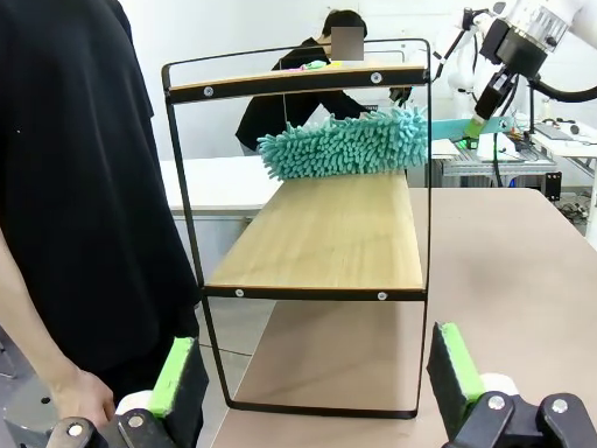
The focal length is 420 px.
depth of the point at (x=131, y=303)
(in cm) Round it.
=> ~56 centimeters.
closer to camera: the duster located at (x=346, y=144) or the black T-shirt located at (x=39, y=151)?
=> The black T-shirt.
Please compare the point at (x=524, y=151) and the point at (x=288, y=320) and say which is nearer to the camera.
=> The point at (x=288, y=320).
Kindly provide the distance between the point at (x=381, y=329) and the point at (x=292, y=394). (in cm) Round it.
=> ~17 centimeters.
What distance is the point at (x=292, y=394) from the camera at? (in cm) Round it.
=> ~45 centimeters.
